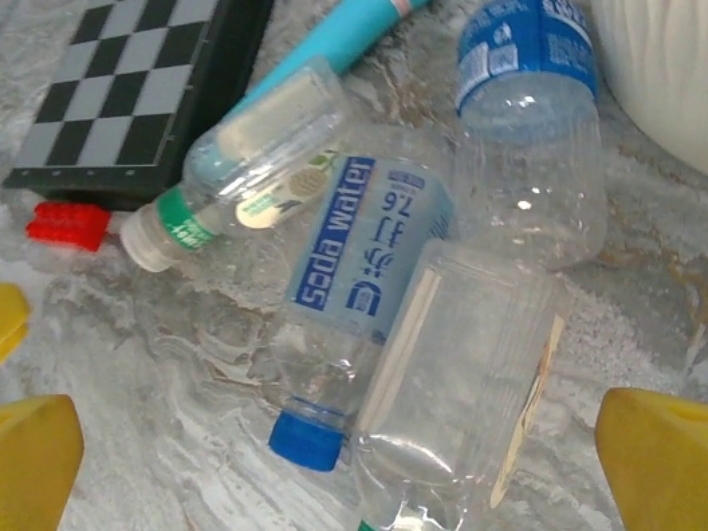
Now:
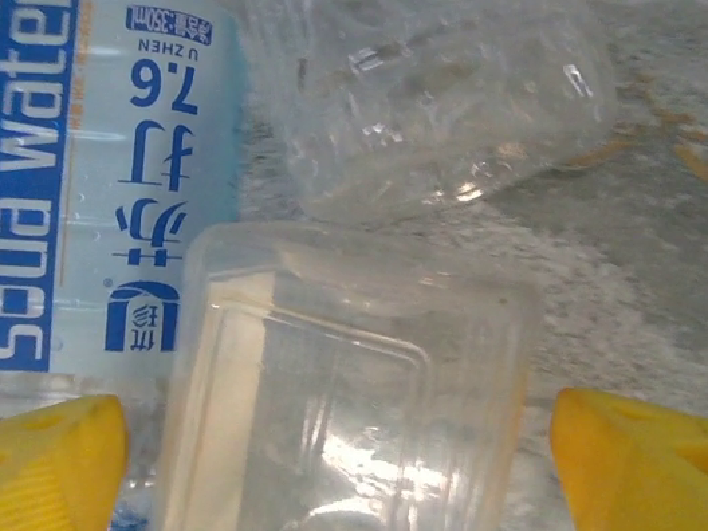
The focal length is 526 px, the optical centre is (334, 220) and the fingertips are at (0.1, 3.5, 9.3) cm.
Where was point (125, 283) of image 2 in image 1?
[360, 281]
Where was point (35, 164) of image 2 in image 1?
[340, 228]
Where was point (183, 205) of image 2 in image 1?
[392, 254]
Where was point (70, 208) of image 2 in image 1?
[348, 247]
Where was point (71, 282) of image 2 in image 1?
[340, 276]
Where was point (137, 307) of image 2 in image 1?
[362, 292]
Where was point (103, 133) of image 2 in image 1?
[368, 219]
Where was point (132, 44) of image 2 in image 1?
[388, 185]
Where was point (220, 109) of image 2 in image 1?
[420, 213]
